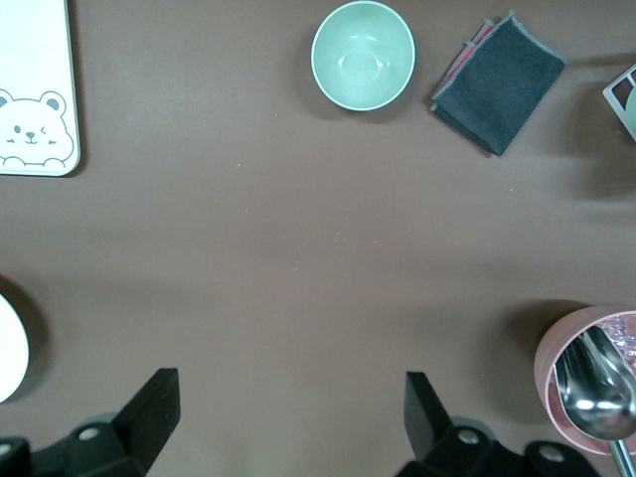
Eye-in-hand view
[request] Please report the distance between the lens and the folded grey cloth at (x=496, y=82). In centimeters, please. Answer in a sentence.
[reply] Relative to the camera, the folded grey cloth at (x=496, y=82) sits at a depth of 48.3 cm.
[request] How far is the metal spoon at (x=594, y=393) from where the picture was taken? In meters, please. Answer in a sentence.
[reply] The distance from the camera to the metal spoon at (x=594, y=393) is 0.501 m.
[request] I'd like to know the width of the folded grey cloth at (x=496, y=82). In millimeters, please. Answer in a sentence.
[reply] Side to side, the width of the folded grey cloth at (x=496, y=82) is about 120 mm.
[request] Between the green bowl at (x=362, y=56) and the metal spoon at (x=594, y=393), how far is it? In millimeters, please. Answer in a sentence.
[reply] The actual distance between the metal spoon at (x=594, y=393) and the green bowl at (x=362, y=56) is close to 534 mm.
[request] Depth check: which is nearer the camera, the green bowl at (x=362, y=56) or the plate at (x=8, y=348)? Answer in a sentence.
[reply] Looking at the green bowl at (x=362, y=56) and the plate at (x=8, y=348), what sits nearer the lens is the green bowl.
